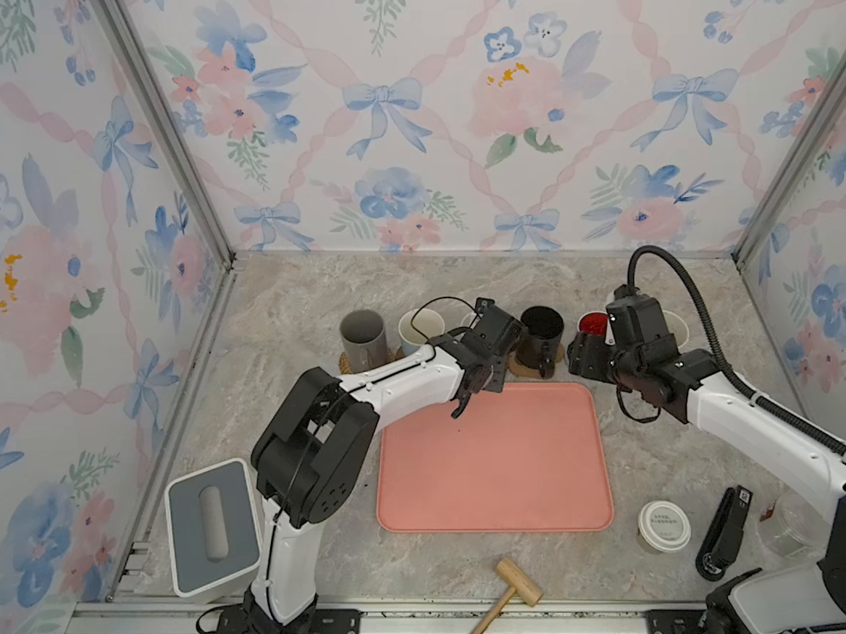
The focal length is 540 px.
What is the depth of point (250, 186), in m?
1.12
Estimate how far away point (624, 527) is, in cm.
85.6
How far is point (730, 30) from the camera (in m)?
0.89
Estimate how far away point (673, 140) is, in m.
1.04
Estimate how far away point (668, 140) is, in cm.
103.9
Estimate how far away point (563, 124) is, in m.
1.02
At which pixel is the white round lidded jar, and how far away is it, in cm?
(664, 526), 79.2 cm
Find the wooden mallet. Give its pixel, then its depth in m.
(524, 590), 0.780 m
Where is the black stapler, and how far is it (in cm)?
(720, 548), 79.5 cm
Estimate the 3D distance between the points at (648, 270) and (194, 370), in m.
0.99
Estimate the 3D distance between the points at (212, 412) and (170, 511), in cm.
21.2
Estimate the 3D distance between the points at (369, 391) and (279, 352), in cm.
57.1
